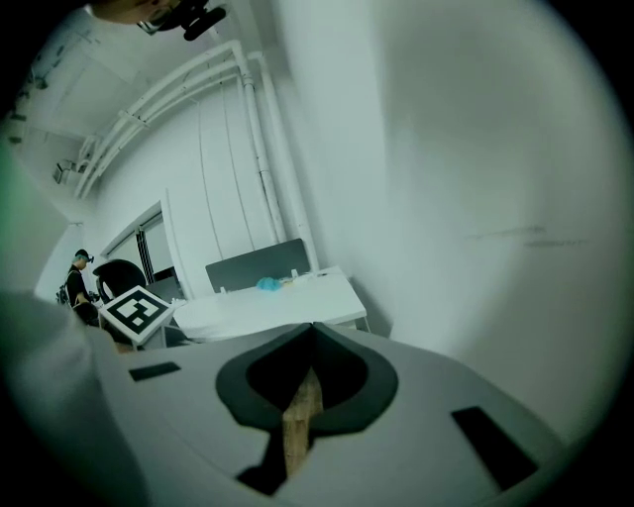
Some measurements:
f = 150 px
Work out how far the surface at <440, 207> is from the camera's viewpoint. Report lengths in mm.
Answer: 211 millimetres
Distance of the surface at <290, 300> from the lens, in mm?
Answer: 670 millimetres
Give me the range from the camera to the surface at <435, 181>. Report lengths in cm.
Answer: 20.3 centimetres
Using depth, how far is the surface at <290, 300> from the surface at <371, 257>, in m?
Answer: 0.416 metres
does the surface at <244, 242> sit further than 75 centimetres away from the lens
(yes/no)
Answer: yes
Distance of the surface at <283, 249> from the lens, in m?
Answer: 0.993 metres
